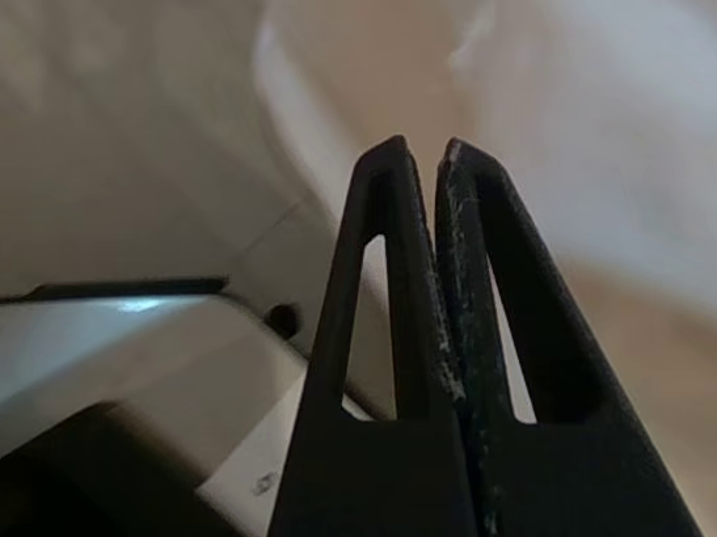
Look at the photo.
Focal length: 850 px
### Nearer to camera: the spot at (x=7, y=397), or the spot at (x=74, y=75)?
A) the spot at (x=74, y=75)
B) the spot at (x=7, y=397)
B

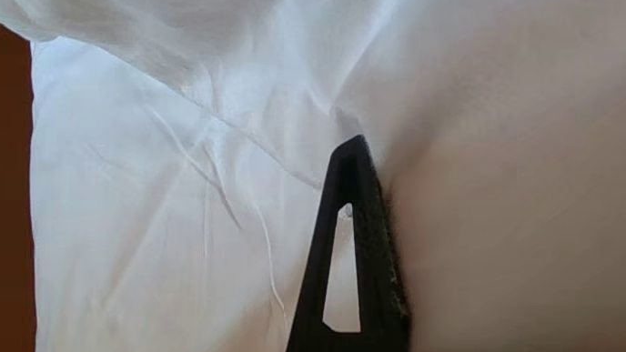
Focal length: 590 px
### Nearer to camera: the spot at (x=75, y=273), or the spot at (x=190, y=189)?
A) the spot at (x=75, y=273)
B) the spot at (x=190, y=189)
B

